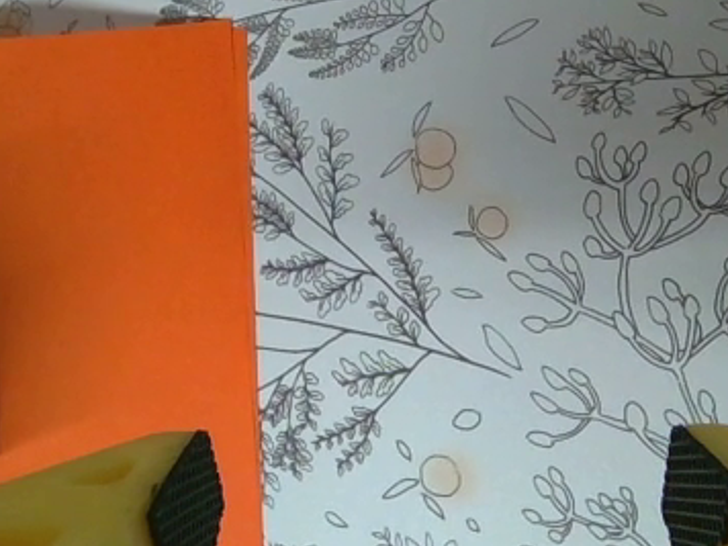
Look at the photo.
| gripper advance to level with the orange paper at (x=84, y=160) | 11.2 cm |
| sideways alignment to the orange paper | left by 8.7 cm |
